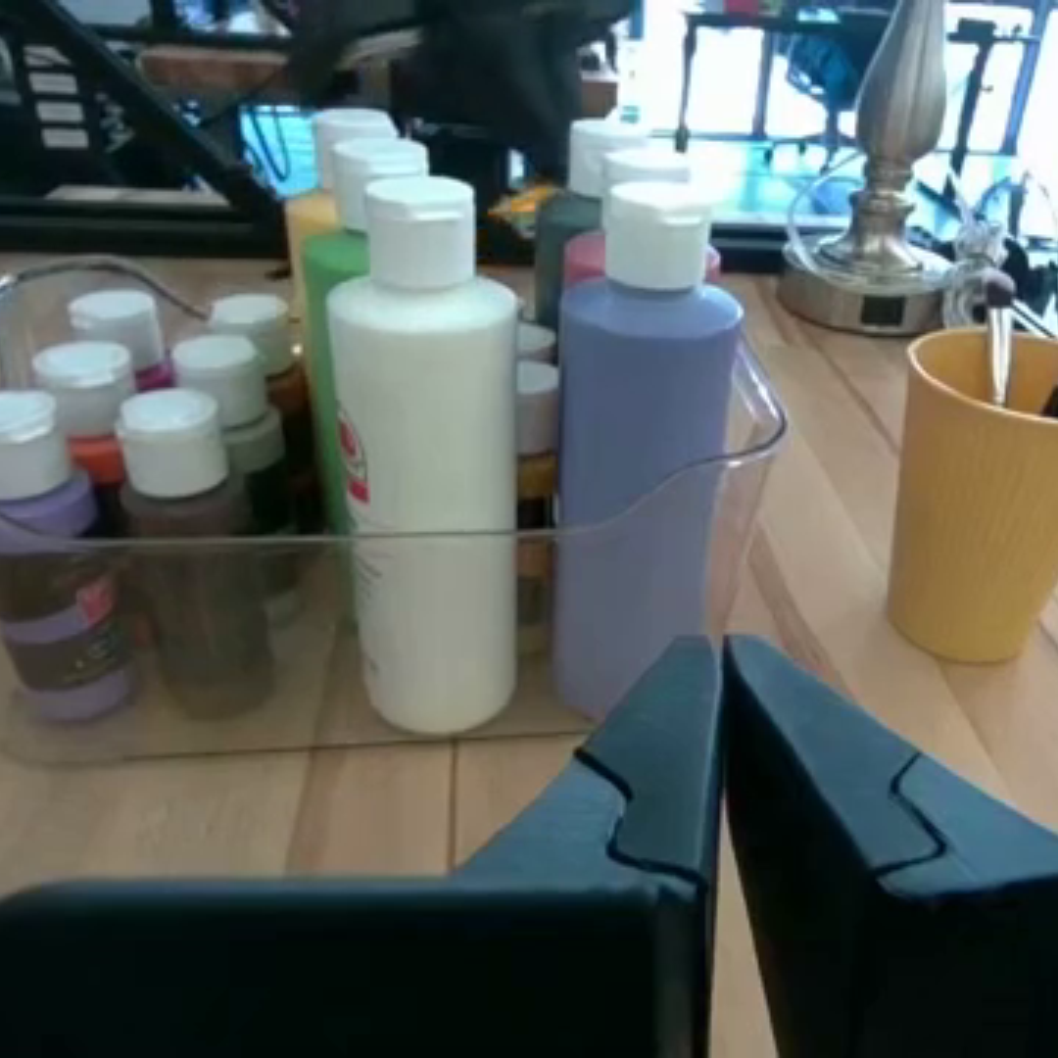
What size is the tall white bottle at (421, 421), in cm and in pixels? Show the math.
True size ≈ 16.2 cm
Endpoints: (421, 177), (421, 733)
Apparent size = 733 − 177 = 556 px
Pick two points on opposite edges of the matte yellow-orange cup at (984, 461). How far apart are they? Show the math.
True size ≈ 11.7 cm
Endpoints: (897, 623), (1050, 342)
Apparent size = √((1050 − 897)² + (623 − 342)²) = 320 px
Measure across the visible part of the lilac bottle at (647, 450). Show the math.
True size ≈ 4.2 cm
Endpoints: (563, 444), (715, 456)
Apparent size = √((715 − 563)² + (456 − 444)²) = 152 px
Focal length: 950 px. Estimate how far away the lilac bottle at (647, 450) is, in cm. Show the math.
Distance from the camera = focal length × true size ÷ apparent size = 950 × 4.2 ÷ 152 = 26.2 cm
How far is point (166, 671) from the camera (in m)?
0.265
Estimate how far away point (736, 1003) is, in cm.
23.7
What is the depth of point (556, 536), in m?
0.261
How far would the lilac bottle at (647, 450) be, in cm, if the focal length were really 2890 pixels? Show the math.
Distance from the camera = focal length × true size ÷ apparent size = 2890 × 4.2 ÷ 152 = 79.9 cm
